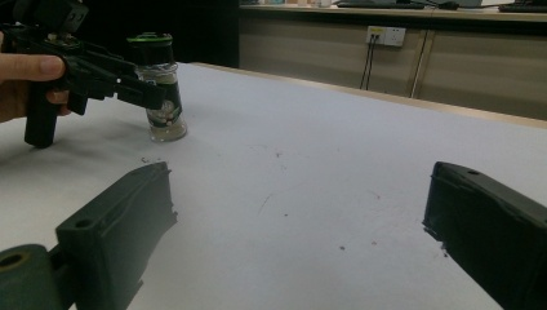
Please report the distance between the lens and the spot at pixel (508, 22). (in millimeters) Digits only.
1122
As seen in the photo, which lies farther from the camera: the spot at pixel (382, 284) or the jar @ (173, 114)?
jar @ (173, 114)
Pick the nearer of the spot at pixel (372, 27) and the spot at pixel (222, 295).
spot at pixel (222, 295)
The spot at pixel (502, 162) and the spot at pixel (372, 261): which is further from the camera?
spot at pixel (502, 162)
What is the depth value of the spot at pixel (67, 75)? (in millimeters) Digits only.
237
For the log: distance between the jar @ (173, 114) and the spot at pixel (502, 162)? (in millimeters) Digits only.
336
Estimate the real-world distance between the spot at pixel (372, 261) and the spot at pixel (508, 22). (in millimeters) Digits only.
1432
